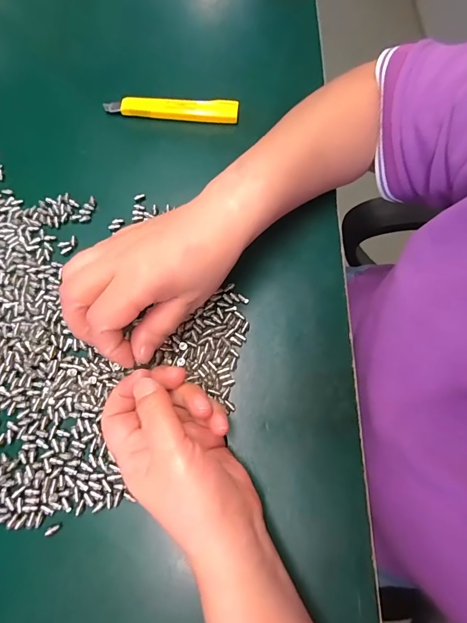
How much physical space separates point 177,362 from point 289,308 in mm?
100

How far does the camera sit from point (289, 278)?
308 mm

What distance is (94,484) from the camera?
254 millimetres

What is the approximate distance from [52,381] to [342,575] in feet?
0.80

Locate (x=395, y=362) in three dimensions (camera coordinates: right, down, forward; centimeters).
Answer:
(12.0, 3.8, 27.1)

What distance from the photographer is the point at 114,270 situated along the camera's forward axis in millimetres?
216

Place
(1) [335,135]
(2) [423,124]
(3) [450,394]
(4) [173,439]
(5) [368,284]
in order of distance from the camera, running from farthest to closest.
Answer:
(5) [368,284] → (1) [335,135] → (2) [423,124] → (3) [450,394] → (4) [173,439]

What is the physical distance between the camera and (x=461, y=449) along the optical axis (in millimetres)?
214

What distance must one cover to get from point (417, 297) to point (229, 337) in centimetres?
14.2

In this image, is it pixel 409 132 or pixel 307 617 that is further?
pixel 409 132

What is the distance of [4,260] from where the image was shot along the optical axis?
12.17 inches

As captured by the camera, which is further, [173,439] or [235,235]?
[235,235]

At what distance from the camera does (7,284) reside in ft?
0.99

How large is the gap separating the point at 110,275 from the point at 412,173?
241mm

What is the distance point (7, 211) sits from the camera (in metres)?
0.32

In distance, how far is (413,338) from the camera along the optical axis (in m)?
0.26

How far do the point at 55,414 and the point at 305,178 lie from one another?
256 millimetres

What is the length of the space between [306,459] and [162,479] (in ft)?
0.38

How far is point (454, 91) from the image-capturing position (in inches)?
9.47

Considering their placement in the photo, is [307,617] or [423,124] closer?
[307,617]

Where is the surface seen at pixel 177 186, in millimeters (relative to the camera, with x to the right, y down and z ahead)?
(-109, -245, 715)

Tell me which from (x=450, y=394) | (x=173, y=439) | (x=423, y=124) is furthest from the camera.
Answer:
(x=423, y=124)

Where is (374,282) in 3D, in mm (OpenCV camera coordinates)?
(184, -38, 474)
